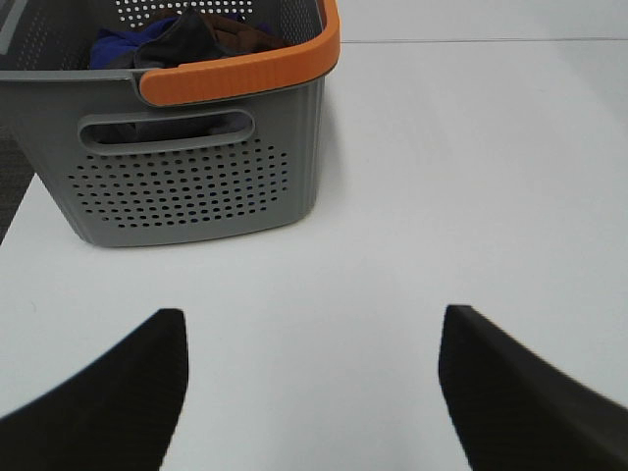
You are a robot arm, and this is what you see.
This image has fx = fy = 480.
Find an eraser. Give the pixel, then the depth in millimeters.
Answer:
This image doesn't seem to have an eraser in it.
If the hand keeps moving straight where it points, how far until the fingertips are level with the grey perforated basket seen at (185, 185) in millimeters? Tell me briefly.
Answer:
Roughly 273 mm ahead of the tips.
